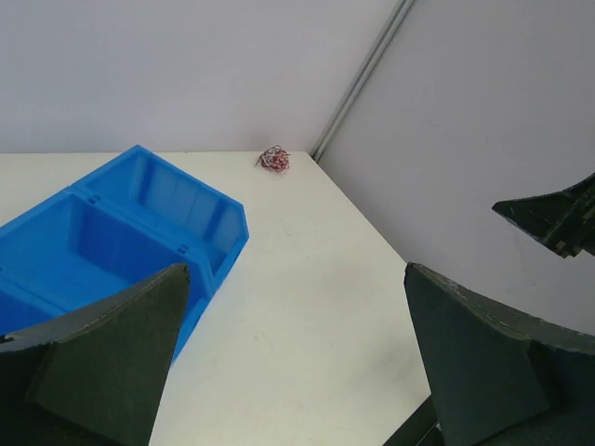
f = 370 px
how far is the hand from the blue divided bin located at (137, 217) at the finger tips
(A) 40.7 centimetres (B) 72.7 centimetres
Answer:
(A) 40.7 centimetres
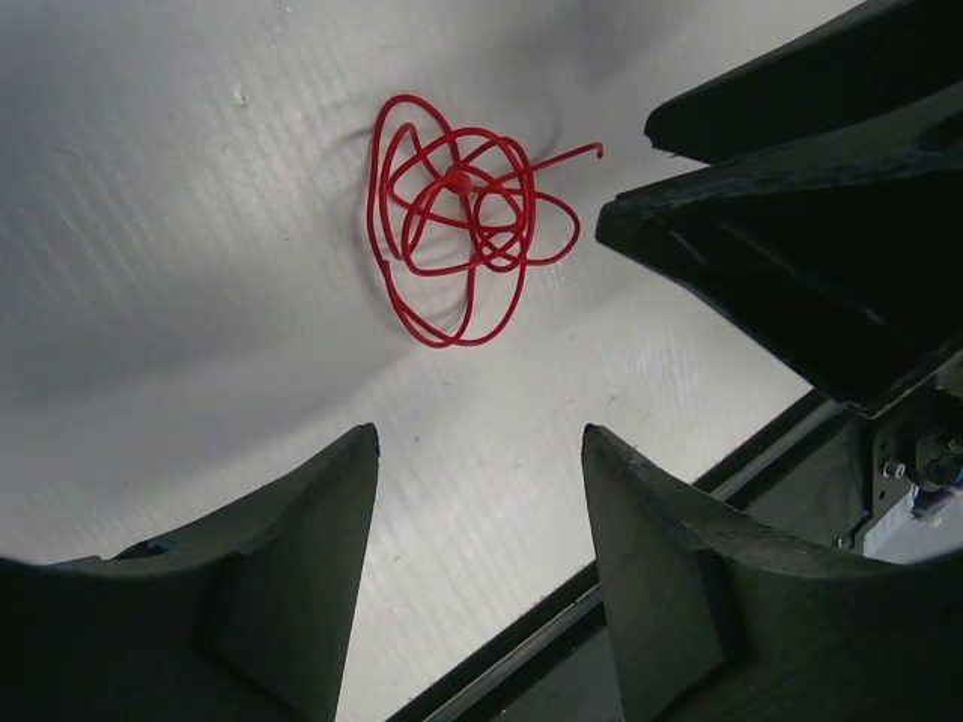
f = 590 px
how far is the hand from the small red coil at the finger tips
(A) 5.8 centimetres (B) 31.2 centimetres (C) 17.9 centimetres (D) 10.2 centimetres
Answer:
(A) 5.8 centimetres
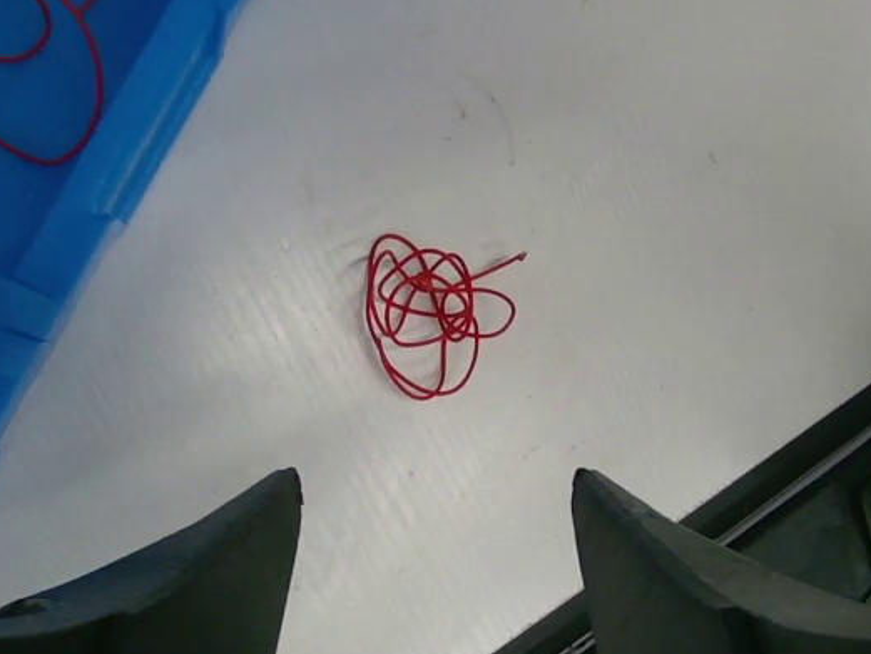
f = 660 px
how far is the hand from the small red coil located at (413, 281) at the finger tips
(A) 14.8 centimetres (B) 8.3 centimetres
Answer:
(A) 14.8 centimetres
